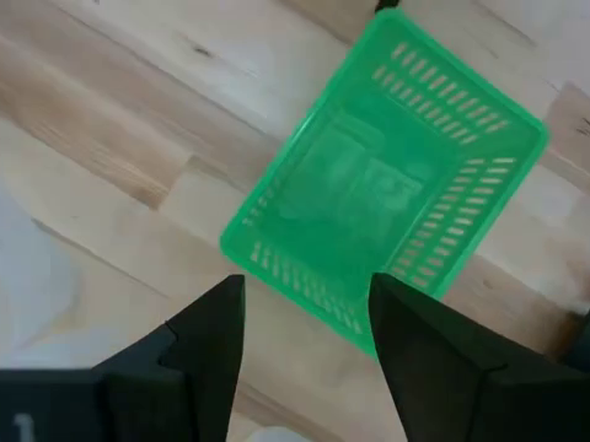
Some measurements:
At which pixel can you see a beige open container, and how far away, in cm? I don't see any beige open container in this image.
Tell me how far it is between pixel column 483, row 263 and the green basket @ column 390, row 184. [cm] 8.4 centimeters
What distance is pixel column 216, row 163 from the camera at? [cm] 25.6 centimeters
